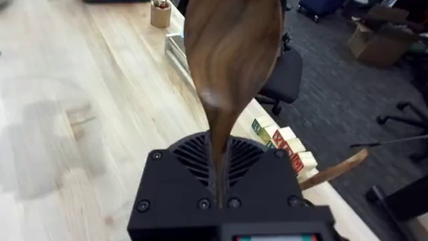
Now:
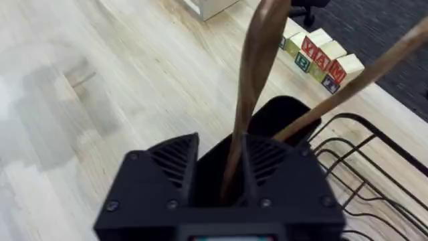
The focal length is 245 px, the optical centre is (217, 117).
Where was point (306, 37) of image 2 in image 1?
[277, 130]
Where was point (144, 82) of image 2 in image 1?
[138, 136]
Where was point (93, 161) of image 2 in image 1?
[74, 199]
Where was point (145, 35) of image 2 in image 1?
[147, 96]
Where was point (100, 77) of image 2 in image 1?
[99, 122]
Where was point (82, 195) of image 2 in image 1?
[53, 232]
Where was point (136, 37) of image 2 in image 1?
[139, 96]
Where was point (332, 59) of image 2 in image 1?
[294, 152]
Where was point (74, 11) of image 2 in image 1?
[89, 61]
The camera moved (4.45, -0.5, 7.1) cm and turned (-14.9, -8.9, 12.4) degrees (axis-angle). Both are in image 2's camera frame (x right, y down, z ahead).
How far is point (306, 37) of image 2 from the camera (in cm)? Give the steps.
Match in image 1: (277, 130)
Lens distortion: small
Corrected for the turn = (277, 130) rotated by (14.9, 8.9, -12.4) degrees = (316, 46)
Shift in x = 316 - 306 = 10 px
Pixels from centre = 316 - 217 = 99 px
Depth = (focal length * move right - pixels from centre * move ahead) / shift = (245 * 4.45 - 99 * 7.1) / 10 = (1090.25 - 702.9) / 10 = 387.35 / 10 = 38.7 cm
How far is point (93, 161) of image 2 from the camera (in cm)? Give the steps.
Match in image 1: (74, 199)
Lens distortion: small
Corrected for the turn = (74, 199) rotated by (14.9, 8.9, -12.4) degrees = (139, 151)
Shift in x = 139 - 93 = 46 px
Pixels from centre = 139 - 217 = -78 px
Depth = (focal length * move right - pixels from centre * move ahead) / shift = (245 * 4.45 - (-78) * 7.1) / 46 = (1090.25 - (-553.8)) / 46 = 1644.05 / 46 = 35.7 cm
